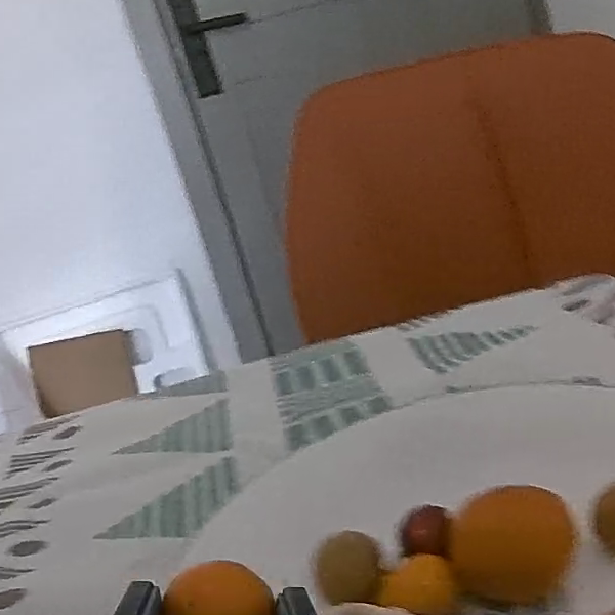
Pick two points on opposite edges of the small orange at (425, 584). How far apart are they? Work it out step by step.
Actual span ≈ 2.5 cm
Opposite edges: (385, 575), (459, 593)
Span in pixels = sqrt((459 - 385)^2 + (593 - 575)^2) = 76 px
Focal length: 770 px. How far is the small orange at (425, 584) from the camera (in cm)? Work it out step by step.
Depth = focal length * actual span / span in pixels = 770 * 2.5 / 76 = 25.3 cm
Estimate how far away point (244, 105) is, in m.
1.557
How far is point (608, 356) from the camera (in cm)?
36.6
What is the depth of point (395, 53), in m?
1.495
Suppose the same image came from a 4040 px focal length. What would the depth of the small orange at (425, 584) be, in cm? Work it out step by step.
Depth = focal length * actual span / span in pixels = 4040 * 2.5 / 76 = 132.9 cm
